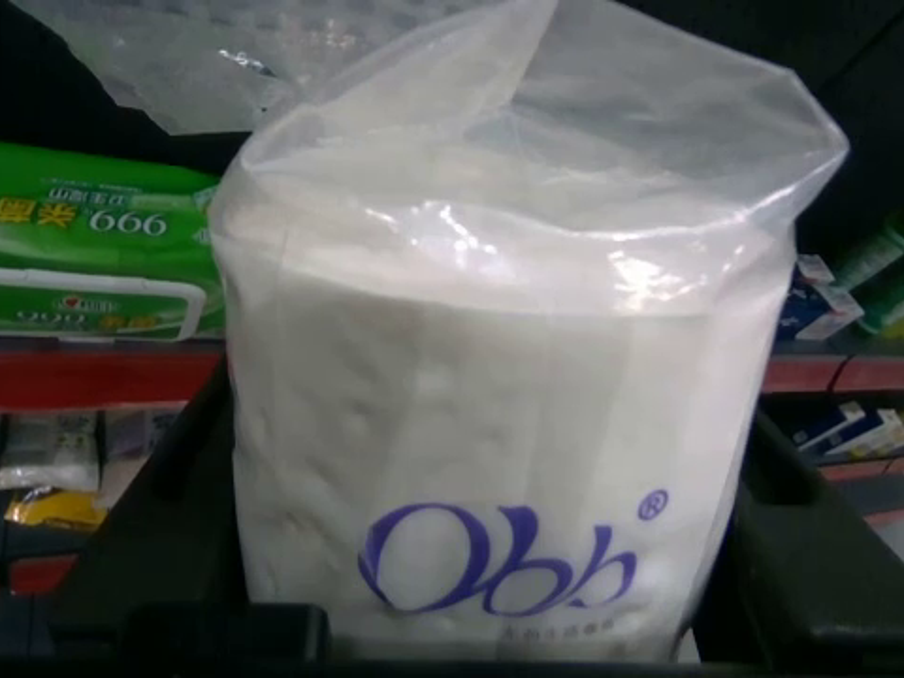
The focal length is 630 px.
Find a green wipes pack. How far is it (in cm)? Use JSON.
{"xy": [19, 242], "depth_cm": 28.3}
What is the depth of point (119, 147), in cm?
50.2
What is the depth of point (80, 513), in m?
0.69
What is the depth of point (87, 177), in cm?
31.8
